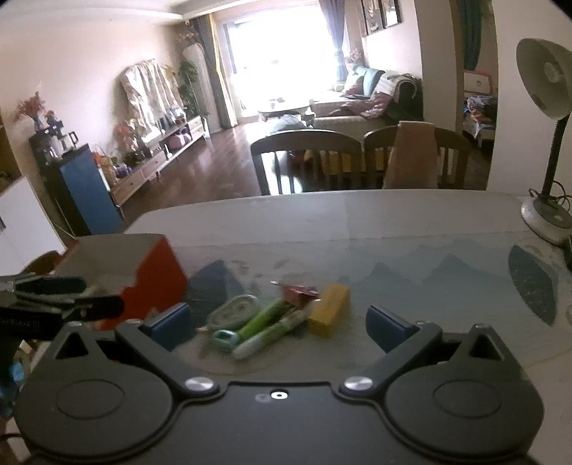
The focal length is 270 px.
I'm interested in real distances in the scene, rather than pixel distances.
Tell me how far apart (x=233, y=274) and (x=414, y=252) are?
0.32 m

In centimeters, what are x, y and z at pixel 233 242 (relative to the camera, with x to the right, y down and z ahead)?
(-10.7, 2.0, 54.4)

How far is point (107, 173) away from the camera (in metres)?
2.26

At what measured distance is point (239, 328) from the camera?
365mm

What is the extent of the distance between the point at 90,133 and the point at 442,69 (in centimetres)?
336.5

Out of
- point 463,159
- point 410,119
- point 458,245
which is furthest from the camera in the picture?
point 410,119

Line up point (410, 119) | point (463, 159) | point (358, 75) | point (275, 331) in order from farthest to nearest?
1. point (358, 75)
2. point (410, 119)
3. point (463, 159)
4. point (275, 331)

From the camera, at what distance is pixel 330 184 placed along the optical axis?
1.96 metres

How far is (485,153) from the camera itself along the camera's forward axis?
8.425 ft

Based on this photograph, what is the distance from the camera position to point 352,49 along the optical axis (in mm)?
3744

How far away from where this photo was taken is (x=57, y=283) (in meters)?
0.20

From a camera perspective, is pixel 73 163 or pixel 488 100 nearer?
pixel 73 163

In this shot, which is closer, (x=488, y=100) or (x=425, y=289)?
(x=425, y=289)

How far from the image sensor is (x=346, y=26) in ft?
11.51

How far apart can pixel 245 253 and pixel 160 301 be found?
185mm

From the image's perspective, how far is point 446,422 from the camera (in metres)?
0.04

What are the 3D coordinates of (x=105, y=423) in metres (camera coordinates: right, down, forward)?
(-0.036, 0.038, 0.034)

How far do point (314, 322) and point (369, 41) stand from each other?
4.09 m

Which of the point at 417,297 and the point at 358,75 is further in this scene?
the point at 358,75

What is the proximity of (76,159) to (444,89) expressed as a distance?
3.03m

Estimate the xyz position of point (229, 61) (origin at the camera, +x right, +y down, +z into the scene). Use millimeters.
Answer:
(-1013, -3142, 4179)

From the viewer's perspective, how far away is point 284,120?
99.01 inches

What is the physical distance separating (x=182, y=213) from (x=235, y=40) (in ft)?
15.70
